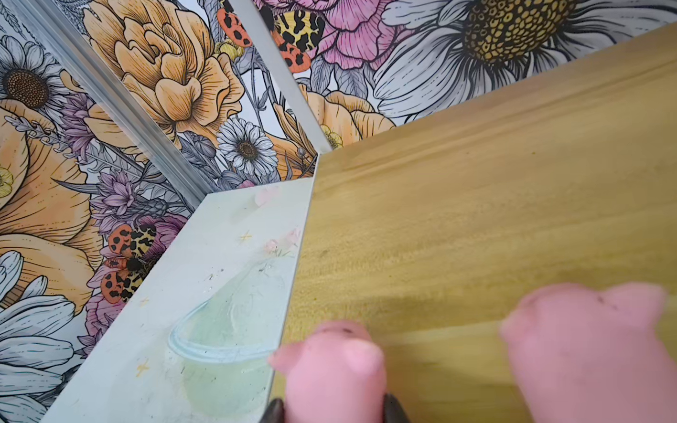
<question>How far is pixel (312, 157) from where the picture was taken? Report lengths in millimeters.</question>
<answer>562 millimeters</answer>
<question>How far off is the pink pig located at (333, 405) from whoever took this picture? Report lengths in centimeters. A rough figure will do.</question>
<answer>8 centimeters</answer>
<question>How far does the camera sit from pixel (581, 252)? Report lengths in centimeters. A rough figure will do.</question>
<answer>11 centimeters</answer>
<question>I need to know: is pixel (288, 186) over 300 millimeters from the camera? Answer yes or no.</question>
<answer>yes</answer>
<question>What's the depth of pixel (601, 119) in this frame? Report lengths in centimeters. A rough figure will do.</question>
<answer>15 centimeters</answer>
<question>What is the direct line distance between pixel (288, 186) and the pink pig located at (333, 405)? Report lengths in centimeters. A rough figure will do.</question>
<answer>50 centimeters</answer>
